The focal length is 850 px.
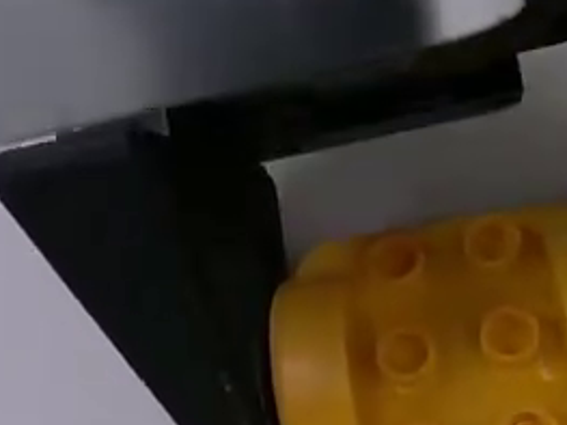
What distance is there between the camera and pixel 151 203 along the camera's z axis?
0.342 ft

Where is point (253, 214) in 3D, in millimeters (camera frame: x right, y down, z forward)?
(-4, 0, 134)

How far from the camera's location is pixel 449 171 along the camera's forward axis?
16.6 centimetres

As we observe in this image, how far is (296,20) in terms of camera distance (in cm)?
5.5

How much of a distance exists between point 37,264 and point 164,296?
0.267 feet

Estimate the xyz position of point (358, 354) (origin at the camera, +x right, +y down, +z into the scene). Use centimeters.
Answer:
(1.0, 1.9, 11.1)

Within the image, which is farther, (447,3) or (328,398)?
(328,398)

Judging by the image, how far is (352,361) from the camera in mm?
110

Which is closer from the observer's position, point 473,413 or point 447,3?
point 447,3

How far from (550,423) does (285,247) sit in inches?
3.00

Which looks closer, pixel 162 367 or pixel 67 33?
pixel 67 33

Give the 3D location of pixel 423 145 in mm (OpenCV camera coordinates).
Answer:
(29, -13, 170)

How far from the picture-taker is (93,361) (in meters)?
0.167

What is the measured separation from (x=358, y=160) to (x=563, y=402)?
0.264 ft

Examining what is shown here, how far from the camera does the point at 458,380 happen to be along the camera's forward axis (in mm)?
107

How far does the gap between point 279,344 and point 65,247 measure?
0.097ft

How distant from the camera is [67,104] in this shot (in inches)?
2.38

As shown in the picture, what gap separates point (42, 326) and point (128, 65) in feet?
0.413

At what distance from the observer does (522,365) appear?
0.345 feet

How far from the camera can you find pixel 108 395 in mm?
162

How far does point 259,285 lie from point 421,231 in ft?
0.080
